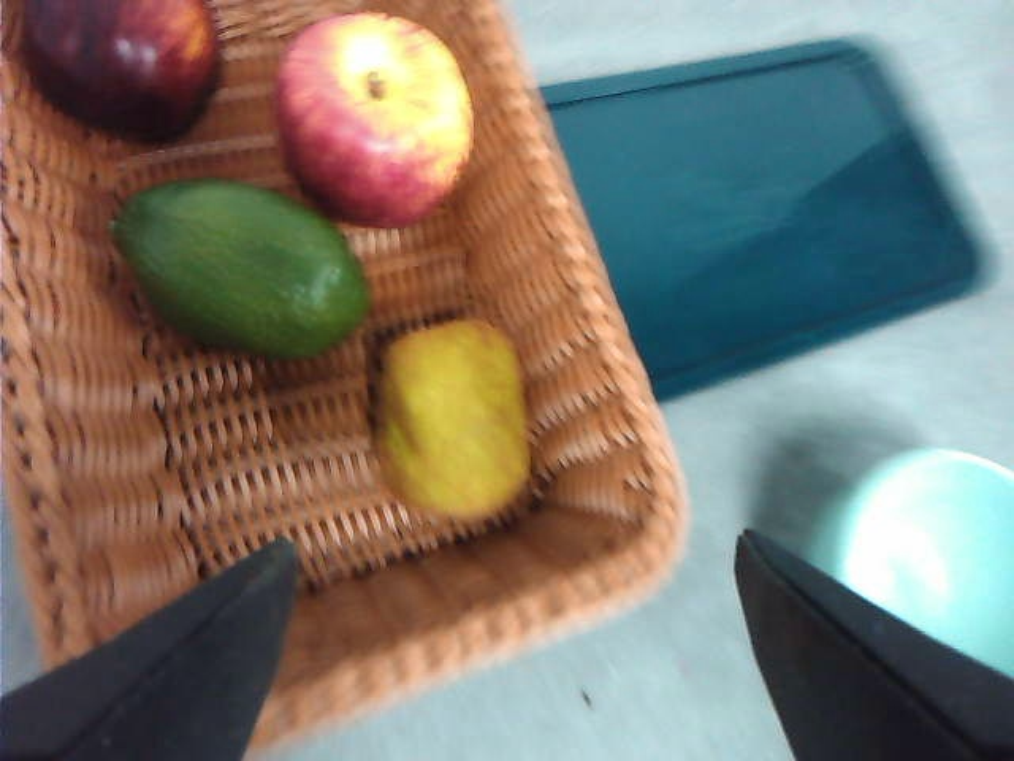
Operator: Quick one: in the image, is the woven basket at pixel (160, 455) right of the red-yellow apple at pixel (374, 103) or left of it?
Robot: left
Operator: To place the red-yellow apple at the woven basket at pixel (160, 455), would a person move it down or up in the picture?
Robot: down
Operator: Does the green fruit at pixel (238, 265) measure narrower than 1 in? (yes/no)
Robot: no
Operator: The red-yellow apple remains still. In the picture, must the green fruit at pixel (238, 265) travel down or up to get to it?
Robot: up
